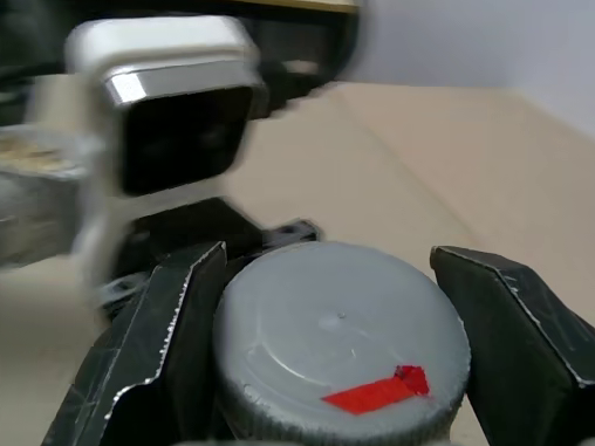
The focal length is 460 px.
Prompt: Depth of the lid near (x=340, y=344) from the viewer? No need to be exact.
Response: 76 mm

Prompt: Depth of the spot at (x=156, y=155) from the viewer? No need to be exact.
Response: 129 mm

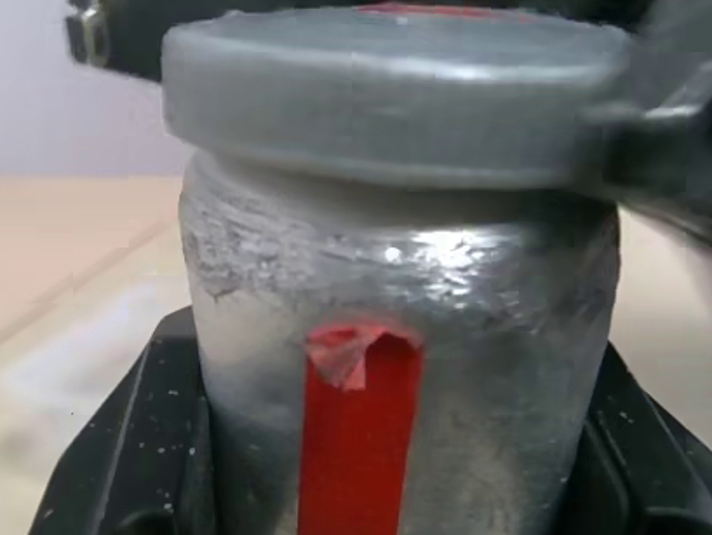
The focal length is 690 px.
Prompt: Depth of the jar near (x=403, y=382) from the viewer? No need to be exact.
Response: 57 mm

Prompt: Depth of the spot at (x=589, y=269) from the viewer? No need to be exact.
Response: 60 mm

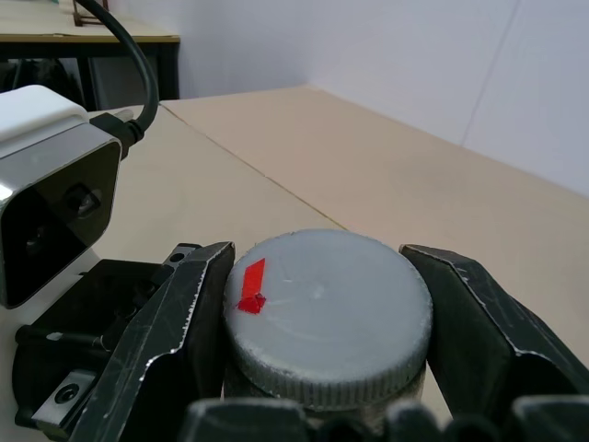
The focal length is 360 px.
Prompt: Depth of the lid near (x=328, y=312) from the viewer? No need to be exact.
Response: 75 mm

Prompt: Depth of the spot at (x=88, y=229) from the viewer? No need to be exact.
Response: 118 mm

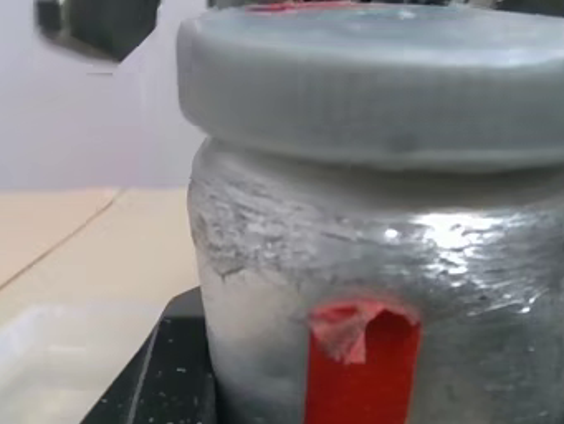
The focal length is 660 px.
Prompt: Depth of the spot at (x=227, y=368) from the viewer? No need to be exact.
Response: 67 mm

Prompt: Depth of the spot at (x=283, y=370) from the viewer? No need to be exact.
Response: 62 mm

